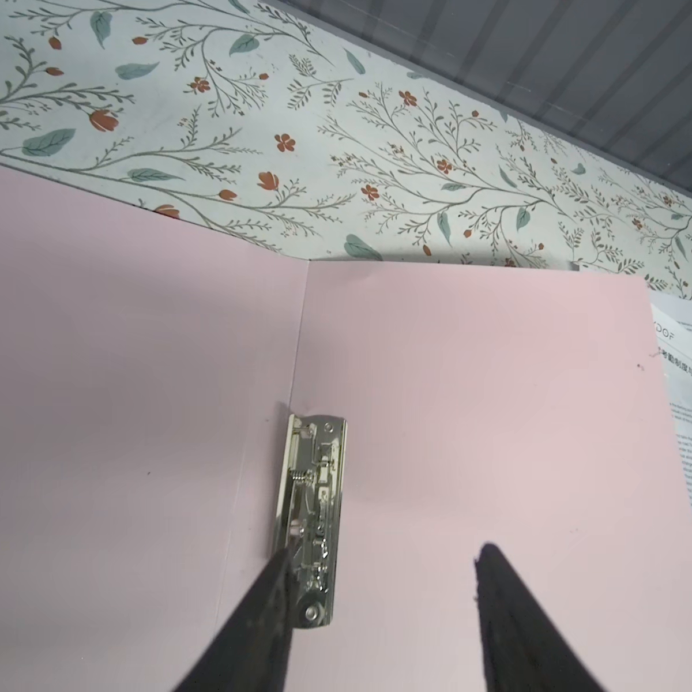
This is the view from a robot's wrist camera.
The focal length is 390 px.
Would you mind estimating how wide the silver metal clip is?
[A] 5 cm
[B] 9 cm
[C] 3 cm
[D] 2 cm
[C] 3 cm
